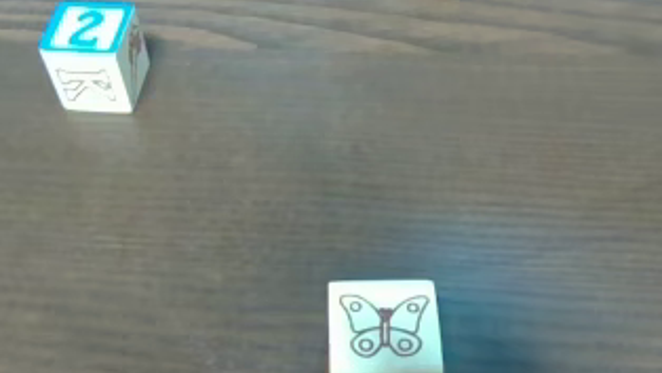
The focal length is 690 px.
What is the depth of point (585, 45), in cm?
29.6
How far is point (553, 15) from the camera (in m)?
0.31
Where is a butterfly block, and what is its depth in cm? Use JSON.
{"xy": [382, 312], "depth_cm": 18.6}
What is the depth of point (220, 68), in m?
0.29
